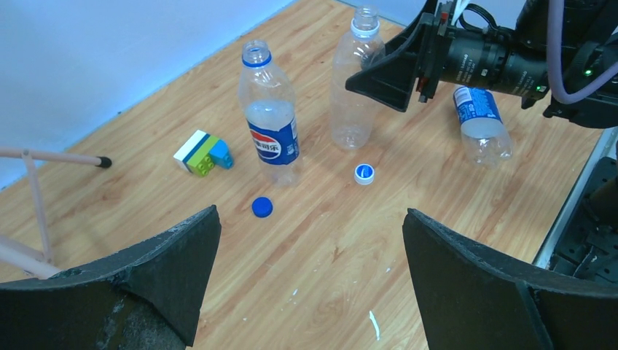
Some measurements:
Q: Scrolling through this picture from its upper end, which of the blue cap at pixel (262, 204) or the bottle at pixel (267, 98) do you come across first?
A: The bottle.
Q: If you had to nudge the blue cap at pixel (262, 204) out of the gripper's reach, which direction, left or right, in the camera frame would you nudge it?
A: Left.
